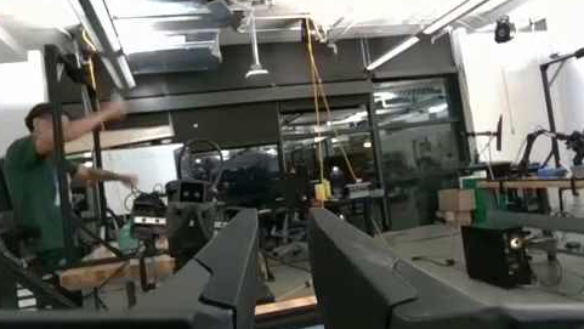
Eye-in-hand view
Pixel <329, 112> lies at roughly 491 cm from the camera.
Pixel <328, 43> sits 499 cm from the camera.
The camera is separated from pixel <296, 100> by 481 cm.
